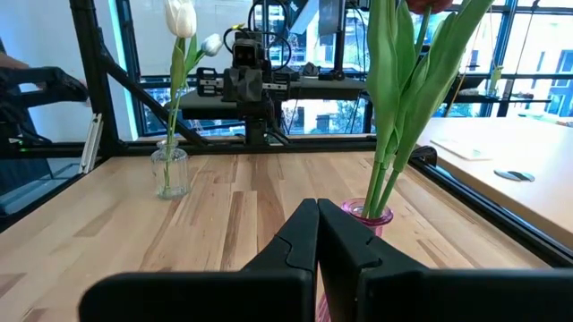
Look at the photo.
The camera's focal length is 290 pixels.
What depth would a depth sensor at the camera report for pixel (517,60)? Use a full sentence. Pixel (517,60) has a depth from the camera of 144.6 inches.
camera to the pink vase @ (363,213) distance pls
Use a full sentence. In camera coordinates, the pink vase @ (363,213) has a depth of 7.7 inches.
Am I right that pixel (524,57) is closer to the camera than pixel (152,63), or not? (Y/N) N
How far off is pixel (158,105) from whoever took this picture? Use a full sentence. Looking through the camera, pixel (158,105) is about 27.6 inches away.
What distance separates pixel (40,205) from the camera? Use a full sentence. Measured from the camera, pixel (40,205) is 19.2 inches away.
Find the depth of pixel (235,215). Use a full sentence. Pixel (235,215) appears at a camera distance of 18.5 inches.
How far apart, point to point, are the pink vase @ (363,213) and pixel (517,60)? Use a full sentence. The real-world distance between the pink vase @ (363,213) and pixel (517,60) is approximately 184.2 inches.
